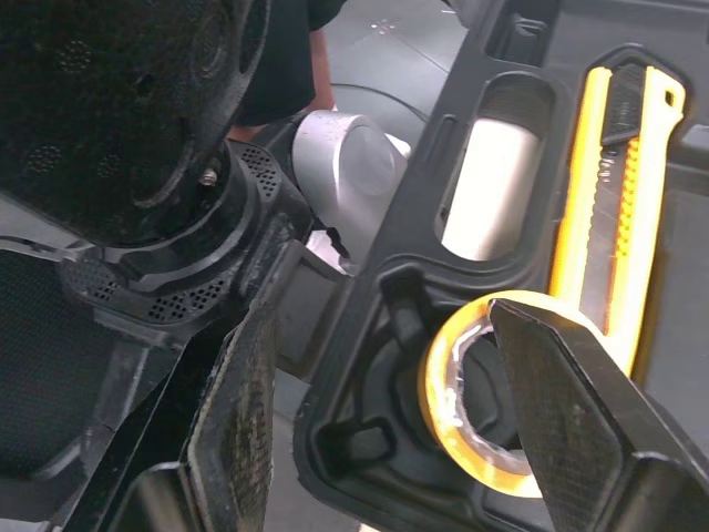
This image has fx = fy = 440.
Out of the surface at (400, 257) and the surface at (565, 29), the one further from the camera is the surface at (565, 29).
In the comparison between the surface at (561, 100) and the surface at (172, 392), the closer to the camera is the surface at (172, 392).
From where the picture was taken, the surface at (153, 368) is about 24.6 cm away.
